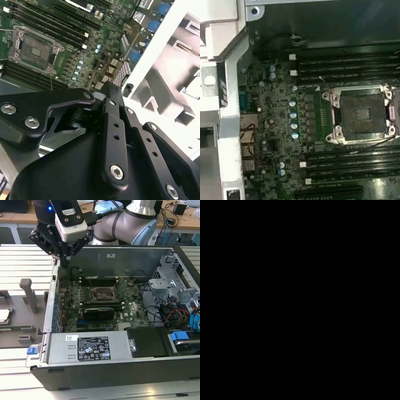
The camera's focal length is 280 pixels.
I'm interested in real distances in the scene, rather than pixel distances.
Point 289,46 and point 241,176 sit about 20 centimeters from each other.
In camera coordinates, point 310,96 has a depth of 36 centimeters.
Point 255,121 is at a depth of 32 centimeters.
